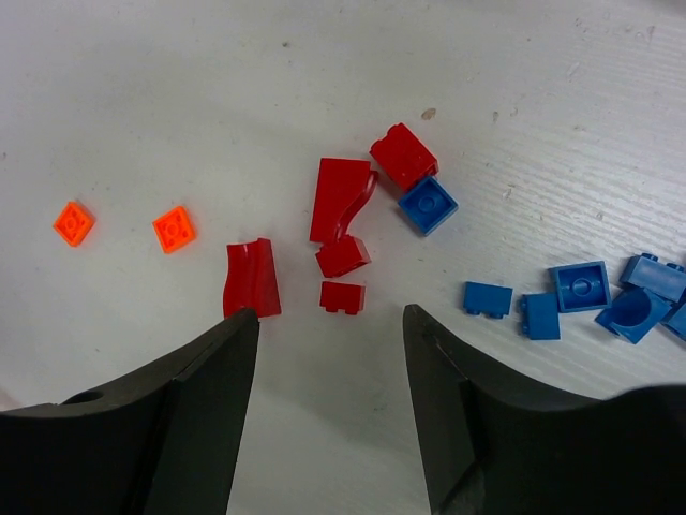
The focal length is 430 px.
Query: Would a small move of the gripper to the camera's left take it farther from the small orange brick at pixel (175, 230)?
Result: no
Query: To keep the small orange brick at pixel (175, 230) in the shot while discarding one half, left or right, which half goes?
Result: right
